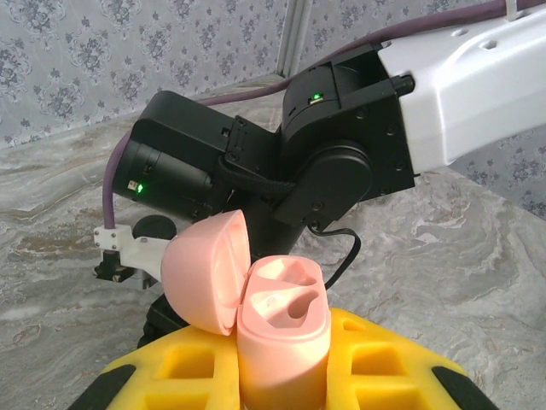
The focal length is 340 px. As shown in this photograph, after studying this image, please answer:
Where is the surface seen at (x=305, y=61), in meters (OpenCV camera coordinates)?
(0.074, -0.371, 0.858)

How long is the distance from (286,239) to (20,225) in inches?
13.61

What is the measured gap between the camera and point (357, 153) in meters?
0.156

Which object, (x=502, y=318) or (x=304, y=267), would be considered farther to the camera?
(x=502, y=318)

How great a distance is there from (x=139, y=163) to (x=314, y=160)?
0.319 feet

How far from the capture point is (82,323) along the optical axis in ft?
1.045

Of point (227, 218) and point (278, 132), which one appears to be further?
point (278, 132)

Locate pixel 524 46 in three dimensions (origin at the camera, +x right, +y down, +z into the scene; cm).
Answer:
(10.2, -6.5, 13.6)

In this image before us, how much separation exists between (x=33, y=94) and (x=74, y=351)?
38.6 centimetres

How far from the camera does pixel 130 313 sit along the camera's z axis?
0.334 m

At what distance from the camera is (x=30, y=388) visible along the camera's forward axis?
10.77 inches

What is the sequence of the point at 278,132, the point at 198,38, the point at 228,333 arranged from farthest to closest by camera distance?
the point at 198,38
the point at 278,132
the point at 228,333

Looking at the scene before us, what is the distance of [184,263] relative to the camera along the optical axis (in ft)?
0.221

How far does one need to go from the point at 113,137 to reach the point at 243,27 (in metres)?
0.383

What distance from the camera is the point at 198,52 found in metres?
0.663

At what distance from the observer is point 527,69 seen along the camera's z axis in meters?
0.141

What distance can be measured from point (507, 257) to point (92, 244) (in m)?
0.570

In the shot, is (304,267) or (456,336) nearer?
(304,267)

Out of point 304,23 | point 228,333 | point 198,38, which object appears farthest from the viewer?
point 304,23

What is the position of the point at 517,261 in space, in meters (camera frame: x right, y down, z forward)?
(0.359, 0.084, 0.494)

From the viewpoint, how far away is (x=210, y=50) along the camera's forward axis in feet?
2.240

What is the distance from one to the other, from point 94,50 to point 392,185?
533 millimetres

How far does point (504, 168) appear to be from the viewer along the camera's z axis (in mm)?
662
